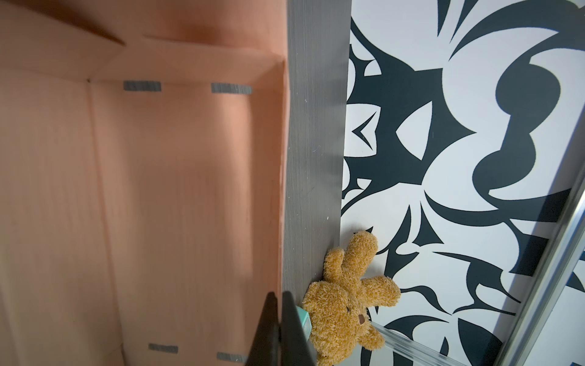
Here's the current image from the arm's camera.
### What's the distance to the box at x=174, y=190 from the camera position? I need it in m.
~0.127 meters.

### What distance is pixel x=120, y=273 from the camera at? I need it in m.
~0.139 meters.

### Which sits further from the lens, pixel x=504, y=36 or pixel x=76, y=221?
Pixel x=504, y=36.

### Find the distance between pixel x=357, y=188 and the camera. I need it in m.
~0.569 meters.

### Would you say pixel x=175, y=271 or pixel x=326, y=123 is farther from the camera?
Pixel x=326, y=123.

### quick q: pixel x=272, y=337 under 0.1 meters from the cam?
Yep.

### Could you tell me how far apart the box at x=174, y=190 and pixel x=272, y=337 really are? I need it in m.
~0.097 meters.

